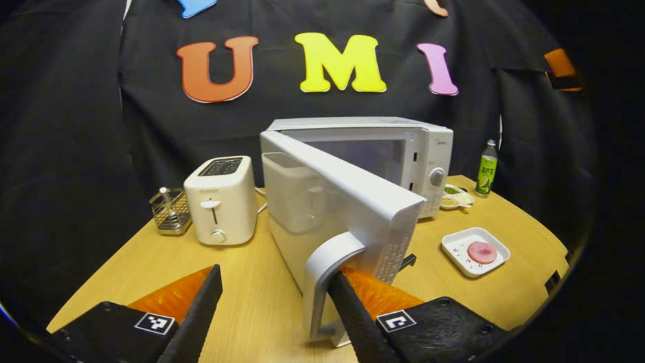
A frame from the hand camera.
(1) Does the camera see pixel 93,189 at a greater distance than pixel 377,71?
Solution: No
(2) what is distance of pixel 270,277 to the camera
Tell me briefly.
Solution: Estimated at 0.330 metres.
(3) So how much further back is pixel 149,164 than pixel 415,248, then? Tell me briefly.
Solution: Pixel 149,164 is farther by 0.244 metres.
